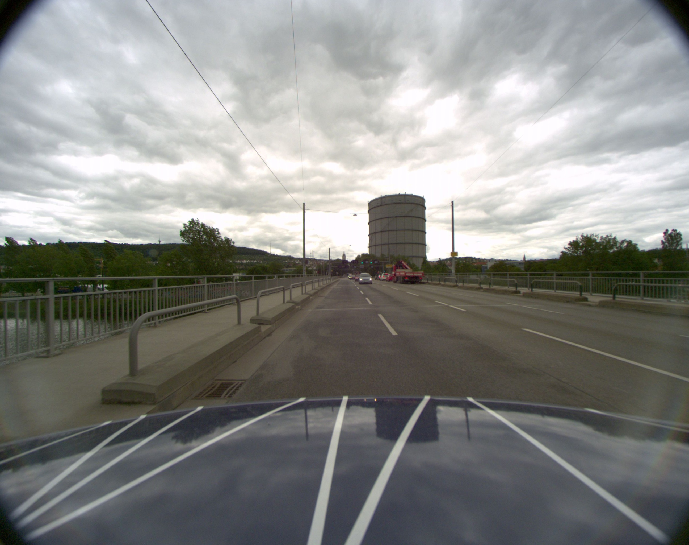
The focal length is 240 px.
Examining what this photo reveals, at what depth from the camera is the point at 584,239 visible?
2918 inches

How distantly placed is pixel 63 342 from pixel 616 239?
107878 millimetres

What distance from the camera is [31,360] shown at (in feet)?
12.8

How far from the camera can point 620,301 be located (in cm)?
1117

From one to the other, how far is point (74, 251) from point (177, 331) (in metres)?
111

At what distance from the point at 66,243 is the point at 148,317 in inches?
4383

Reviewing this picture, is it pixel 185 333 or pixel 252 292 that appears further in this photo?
pixel 252 292

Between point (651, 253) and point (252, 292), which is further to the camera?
point (651, 253)

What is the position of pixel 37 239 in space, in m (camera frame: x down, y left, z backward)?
(-11.29, 97.74, -76.67)

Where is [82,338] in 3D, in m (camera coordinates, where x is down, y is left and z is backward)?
(1.20, 5.00, -4.59)

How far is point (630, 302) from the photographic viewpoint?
10906 mm

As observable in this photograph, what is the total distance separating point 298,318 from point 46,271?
4392 inches

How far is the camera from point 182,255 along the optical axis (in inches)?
3050

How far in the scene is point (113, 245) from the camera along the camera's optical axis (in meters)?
77.1

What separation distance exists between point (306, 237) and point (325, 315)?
23843 millimetres

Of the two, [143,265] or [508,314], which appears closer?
[508,314]

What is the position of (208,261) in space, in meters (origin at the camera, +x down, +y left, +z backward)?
(-4.39, 44.51, -78.36)

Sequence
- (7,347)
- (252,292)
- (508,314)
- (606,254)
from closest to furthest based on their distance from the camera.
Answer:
(7,347), (508,314), (252,292), (606,254)

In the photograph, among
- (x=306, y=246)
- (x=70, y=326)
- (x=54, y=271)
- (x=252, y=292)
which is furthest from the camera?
(x=54, y=271)

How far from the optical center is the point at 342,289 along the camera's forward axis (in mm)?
23698

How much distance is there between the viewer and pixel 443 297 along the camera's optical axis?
14.4 meters

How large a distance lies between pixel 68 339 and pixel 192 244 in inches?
3201

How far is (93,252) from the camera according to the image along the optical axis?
260 feet
